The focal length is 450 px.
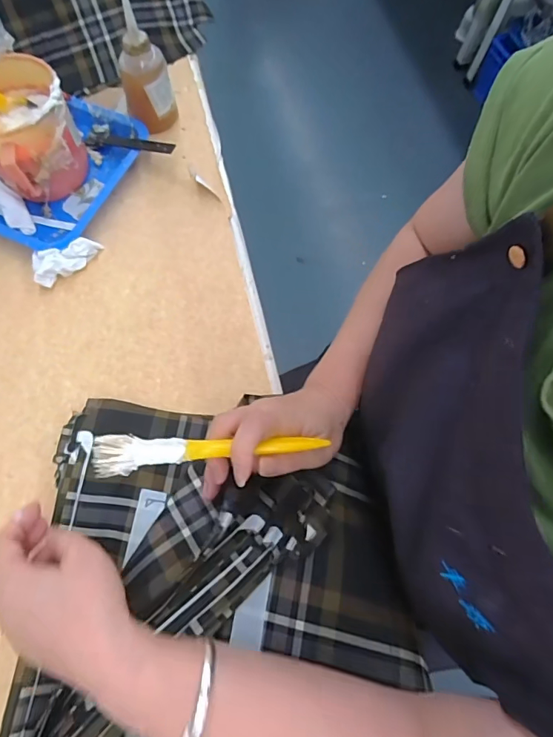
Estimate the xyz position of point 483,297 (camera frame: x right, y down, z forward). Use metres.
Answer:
(0.112, -0.042, 0.261)

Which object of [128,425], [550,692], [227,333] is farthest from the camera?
[227,333]

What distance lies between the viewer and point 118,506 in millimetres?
420

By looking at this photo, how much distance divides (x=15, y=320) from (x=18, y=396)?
0.301 ft

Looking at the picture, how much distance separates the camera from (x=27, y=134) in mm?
433

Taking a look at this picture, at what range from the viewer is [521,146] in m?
0.254

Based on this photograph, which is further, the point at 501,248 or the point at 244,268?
the point at 244,268

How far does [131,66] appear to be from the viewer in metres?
0.491

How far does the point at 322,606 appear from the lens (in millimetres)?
394

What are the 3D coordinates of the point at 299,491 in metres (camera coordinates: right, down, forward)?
(0.015, 0.099, 0.402)

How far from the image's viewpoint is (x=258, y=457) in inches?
13.49

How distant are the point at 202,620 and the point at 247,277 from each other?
32.8cm

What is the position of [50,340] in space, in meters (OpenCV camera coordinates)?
(-0.259, -0.035, 0.489)

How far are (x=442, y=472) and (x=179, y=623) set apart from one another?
22.6cm

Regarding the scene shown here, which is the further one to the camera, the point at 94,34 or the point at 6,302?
the point at 94,34

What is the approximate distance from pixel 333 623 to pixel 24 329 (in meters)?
0.422

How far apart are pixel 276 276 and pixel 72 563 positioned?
212.3 centimetres

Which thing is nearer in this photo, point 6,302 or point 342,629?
point 342,629

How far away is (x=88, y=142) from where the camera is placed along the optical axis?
0.555 meters

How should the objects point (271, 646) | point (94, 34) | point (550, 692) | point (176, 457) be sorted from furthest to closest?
point (94, 34), point (271, 646), point (176, 457), point (550, 692)

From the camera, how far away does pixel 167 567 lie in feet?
1.226

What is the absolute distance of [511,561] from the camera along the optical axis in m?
0.236

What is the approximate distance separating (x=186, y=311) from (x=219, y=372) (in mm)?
83
